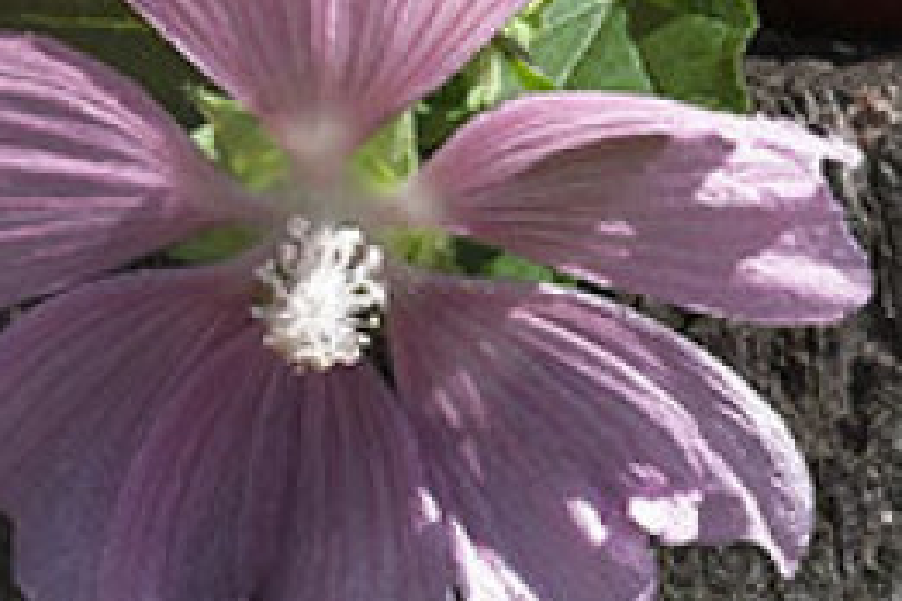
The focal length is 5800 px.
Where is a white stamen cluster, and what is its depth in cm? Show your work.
Position in the image: (323, 295)
Opposite edges: (312, 371), (330, 226)
Size in the image = √((330 − 312)² + (371 − 226)²) = 146 px
Real size ≈ 1.1 cm
Depth = focal length × real size ÷ size in the image = 5800 × 1.1 ÷ 146 = 43.7 cm
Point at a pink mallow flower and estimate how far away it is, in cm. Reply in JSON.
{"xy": [319, 309], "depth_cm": 42.7}
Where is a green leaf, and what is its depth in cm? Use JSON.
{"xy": [22, 8], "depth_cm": 44.8}
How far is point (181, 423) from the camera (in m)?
0.450
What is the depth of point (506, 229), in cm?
44.2
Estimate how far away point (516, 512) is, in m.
0.449
